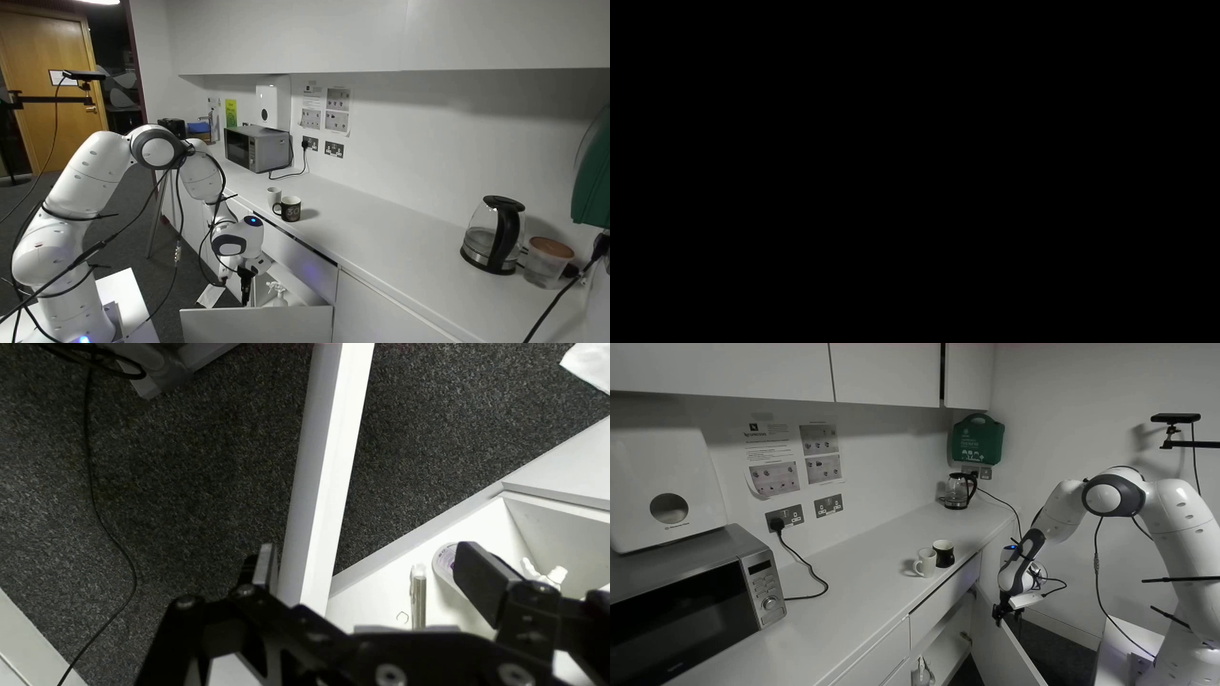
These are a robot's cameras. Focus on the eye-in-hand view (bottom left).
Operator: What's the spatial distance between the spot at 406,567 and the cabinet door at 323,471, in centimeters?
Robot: Approximately 59.1 cm
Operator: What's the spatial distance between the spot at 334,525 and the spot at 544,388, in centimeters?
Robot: Approximately 89.9 cm
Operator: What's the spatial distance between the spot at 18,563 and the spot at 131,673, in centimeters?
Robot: Approximately 42.4 cm
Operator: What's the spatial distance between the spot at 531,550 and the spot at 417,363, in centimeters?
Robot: Approximately 50.1 cm
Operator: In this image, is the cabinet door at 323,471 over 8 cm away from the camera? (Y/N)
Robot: Y
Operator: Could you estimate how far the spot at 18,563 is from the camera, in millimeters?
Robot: Approximately 860 mm
